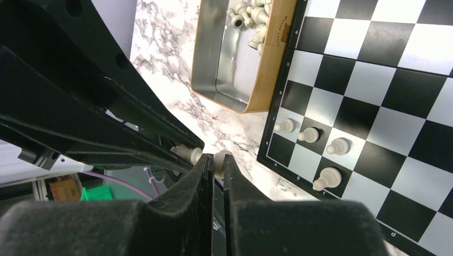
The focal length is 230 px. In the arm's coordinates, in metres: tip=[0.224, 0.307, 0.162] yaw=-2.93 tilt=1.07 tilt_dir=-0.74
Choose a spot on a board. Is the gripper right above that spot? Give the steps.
Board: pixel (364, 86)
Going straight down, the gripper lands at: (313, 140)
Error right in the picture ≈ 0.043 m
Error up in the picture ≈ 0.050 m
Picture right, in the arm's axes = (cos(yaw), sin(yaw)) = (cos(-2.93), sin(-2.93)) = (-0.978, -0.210)
Picture up, in the arm's axes = (-sin(yaw), cos(yaw)) = (0.210, -0.978)
Move = error right × picture right + error up × picture up = 0.043 × (-0.978, -0.210) + 0.050 × (0.210, -0.978) = (-0.032, -0.058) m
New position = tip + move = (0.224, 0.307) + (-0.032, -0.058) = (0.192, 0.249) m
Length of the move = √((-0.032)² + (-0.058)²) = 0.066 m
Lined up (within 0.02 m)? 0.066 ≥ 0.02, so no
